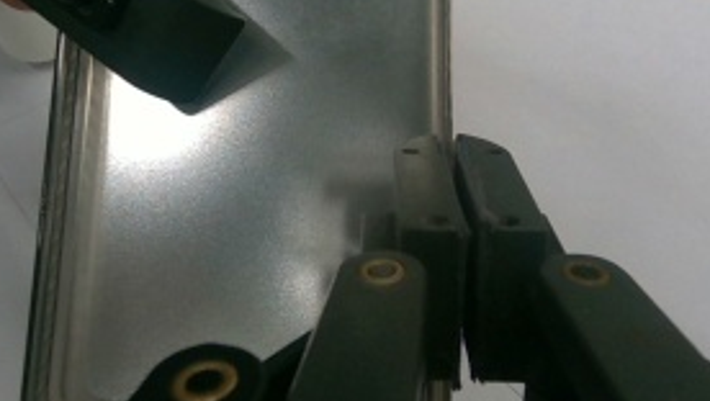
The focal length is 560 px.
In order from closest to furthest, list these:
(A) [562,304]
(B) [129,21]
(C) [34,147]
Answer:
(A) [562,304] → (B) [129,21] → (C) [34,147]

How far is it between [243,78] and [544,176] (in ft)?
0.592

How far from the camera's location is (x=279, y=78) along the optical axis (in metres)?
0.103

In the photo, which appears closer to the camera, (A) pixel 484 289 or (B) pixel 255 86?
(A) pixel 484 289

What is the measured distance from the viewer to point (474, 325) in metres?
0.076

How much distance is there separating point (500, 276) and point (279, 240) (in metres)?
0.043

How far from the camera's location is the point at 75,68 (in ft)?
0.341

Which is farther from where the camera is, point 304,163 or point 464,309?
point 304,163

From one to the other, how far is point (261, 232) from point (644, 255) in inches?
7.21

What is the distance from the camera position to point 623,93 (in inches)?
10.89

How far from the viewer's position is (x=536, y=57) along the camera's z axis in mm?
295

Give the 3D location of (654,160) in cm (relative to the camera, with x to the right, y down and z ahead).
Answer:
(14.1, -1.9, 25.1)

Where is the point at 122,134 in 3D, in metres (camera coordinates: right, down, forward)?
(-0.042, -0.012, 0.104)

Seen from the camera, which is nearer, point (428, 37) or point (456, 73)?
point (428, 37)

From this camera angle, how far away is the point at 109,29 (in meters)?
0.089

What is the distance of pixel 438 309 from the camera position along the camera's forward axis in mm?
74

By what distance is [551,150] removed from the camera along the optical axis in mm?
257

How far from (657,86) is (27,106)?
320 millimetres

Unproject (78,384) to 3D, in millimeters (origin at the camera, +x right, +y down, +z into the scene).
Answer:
(-47, 31, 101)

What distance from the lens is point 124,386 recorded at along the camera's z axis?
0.100 meters

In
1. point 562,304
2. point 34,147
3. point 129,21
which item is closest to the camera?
point 562,304

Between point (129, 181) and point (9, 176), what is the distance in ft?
0.628

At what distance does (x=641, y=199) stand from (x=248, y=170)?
0.201 meters
